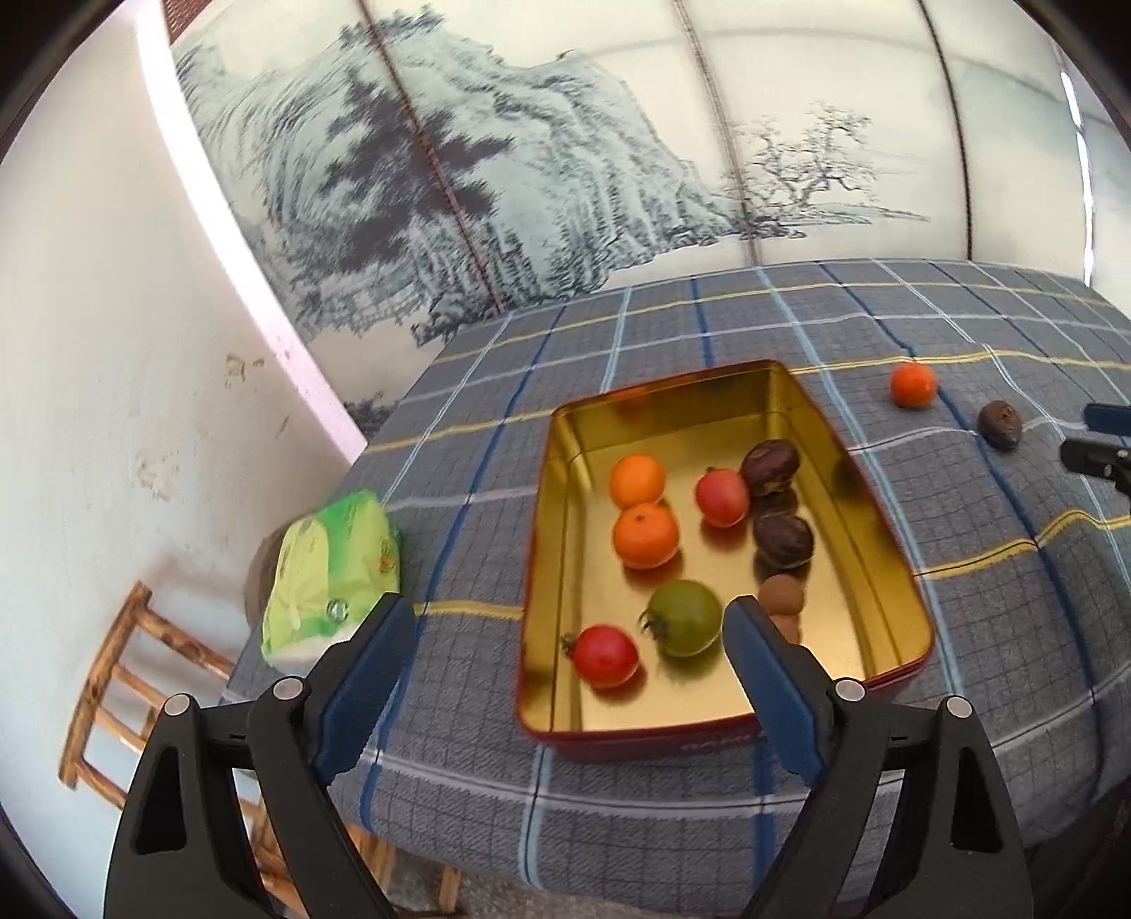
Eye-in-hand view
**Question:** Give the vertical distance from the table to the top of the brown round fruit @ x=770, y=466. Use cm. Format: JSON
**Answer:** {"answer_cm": 3.1}

